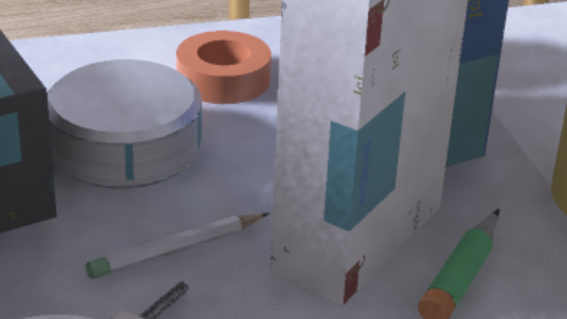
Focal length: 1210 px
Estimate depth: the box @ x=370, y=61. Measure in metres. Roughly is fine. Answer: 0.49
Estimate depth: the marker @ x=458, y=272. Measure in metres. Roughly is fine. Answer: 0.56
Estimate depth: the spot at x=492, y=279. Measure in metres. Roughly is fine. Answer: 0.58
